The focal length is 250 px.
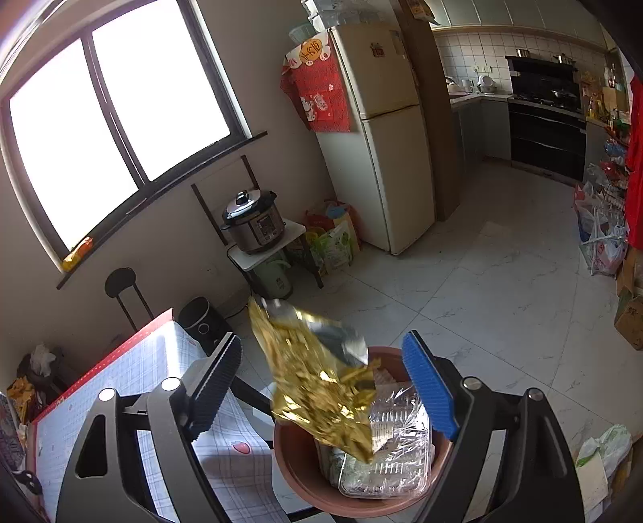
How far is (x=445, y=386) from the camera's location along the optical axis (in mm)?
72

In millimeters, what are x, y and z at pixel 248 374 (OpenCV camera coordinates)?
(-381, 571, 1197)

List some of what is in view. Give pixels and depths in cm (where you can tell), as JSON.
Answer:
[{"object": "black stool", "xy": [120, 279], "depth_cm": 94.4}, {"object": "crumpled gold foil wrapper", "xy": [318, 382]}, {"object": "rice cooker", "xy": [253, 221], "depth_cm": 109.9}, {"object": "clear plastic tray", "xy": [386, 459]}, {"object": "fridge", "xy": [382, 161], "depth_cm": 114.0}, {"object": "tiled floor", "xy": [546, 248]}]

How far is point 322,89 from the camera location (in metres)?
1.048

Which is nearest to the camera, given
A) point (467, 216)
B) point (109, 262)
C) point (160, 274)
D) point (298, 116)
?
point (109, 262)

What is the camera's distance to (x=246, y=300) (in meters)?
1.635

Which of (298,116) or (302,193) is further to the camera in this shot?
(302,193)

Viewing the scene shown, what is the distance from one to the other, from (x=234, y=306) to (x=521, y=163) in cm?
310.3

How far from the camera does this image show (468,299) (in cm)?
112.0

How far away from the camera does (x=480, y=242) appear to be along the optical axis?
54.08 inches

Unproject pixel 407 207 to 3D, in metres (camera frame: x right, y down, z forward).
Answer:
(0.524, -0.361, 1.391)

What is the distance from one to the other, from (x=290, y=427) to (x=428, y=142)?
5.264 feet

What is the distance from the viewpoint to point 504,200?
5.254 ft

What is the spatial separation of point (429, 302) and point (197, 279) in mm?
1363

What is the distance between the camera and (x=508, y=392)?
0.699m

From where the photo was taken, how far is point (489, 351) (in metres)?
0.873

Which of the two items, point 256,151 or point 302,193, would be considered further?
point 302,193

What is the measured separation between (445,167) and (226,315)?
1.813 meters
